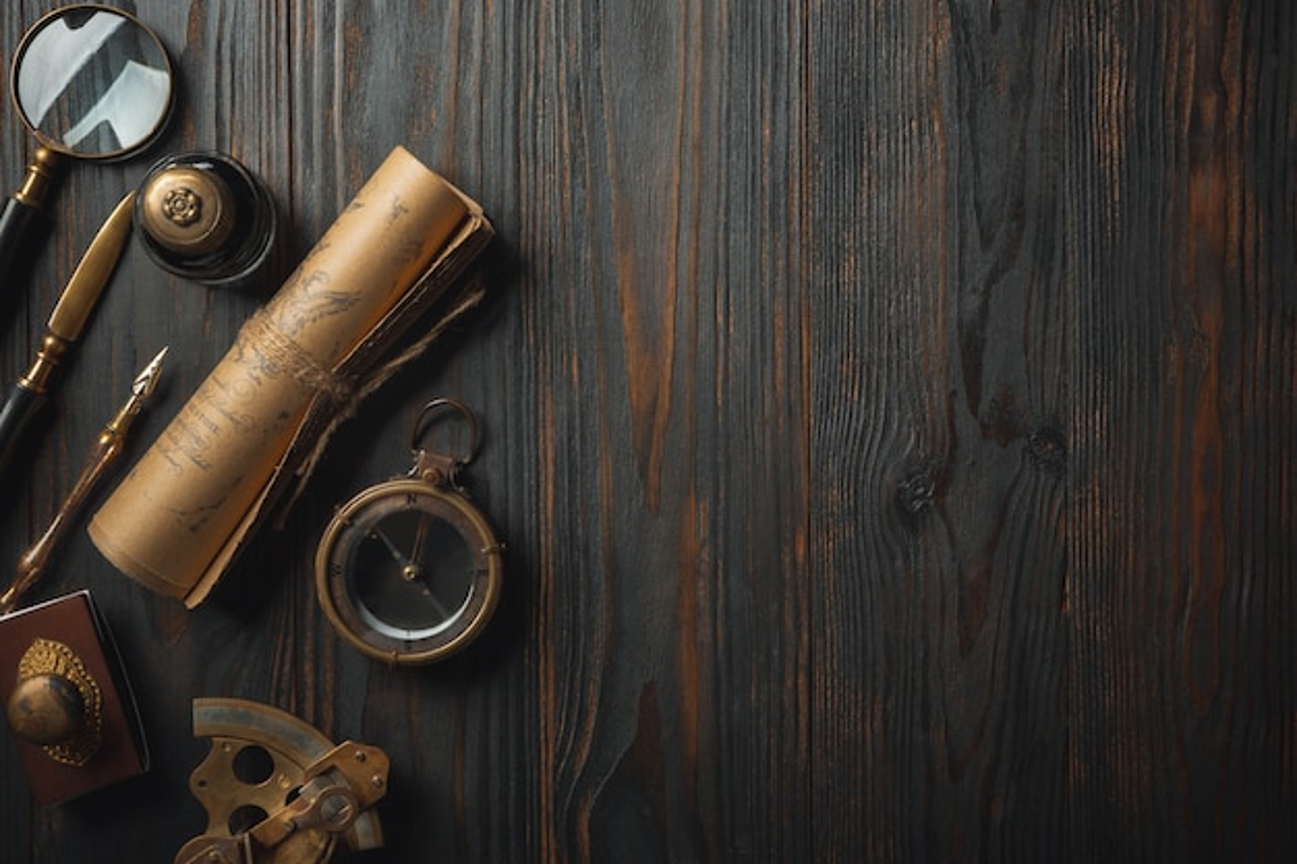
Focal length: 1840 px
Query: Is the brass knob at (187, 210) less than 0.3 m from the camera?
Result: Nope.
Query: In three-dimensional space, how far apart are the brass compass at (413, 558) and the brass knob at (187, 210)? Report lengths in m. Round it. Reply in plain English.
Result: The distance from the brass compass at (413, 558) to the brass knob at (187, 210) is 0.16 m.
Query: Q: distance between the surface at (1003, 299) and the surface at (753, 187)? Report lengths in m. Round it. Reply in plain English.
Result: The actual distance between the surface at (1003, 299) and the surface at (753, 187) is close to 0.11 m.
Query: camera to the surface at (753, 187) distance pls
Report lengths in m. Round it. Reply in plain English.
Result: The surface at (753, 187) has a depth from the camera of 0.72 m.
